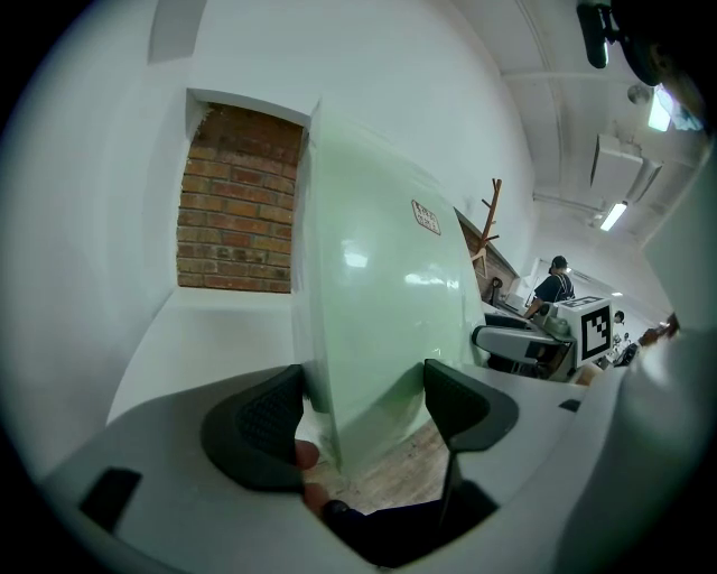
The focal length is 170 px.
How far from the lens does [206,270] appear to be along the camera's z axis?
0.513 meters

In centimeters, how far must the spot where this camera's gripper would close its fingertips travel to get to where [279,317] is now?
53.0

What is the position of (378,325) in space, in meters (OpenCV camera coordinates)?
(0.011, 0.023, 0.094)

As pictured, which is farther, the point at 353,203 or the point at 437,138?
the point at 437,138

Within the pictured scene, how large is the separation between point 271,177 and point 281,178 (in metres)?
0.038

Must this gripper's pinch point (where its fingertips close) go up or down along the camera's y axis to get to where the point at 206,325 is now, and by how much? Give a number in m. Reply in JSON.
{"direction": "down", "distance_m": 0.065}

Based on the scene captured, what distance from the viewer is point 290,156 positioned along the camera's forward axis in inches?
20.52

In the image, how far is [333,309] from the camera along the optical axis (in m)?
0.082

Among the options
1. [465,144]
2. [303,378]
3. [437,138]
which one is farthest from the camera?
[465,144]

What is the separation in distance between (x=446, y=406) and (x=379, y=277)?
79mm

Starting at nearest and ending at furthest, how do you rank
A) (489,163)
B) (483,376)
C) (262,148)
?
(483,376), (262,148), (489,163)

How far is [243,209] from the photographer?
514 mm

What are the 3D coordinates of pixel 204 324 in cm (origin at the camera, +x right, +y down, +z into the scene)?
(-44.5, 11.6, 38.3)

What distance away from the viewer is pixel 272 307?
589 mm

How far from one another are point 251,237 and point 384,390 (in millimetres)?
681

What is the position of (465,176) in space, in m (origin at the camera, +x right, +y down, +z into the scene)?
(0.655, -0.664, 0.840)

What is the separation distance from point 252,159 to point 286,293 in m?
0.547

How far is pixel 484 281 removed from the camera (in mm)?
2048

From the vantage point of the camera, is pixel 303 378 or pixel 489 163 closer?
pixel 303 378

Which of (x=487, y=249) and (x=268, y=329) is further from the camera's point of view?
(x=487, y=249)

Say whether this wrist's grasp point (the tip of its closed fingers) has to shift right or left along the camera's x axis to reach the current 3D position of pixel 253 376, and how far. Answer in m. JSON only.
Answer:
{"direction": "left", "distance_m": 0.055}

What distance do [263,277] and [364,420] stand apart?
0.700 meters

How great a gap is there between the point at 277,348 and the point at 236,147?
2.230 ft

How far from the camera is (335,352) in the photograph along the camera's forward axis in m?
0.077

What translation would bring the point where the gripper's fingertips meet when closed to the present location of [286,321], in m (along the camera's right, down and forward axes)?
(-0.258, 0.073, 0.441)

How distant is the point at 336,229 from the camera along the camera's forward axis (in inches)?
3.70

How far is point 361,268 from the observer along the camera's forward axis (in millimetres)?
96
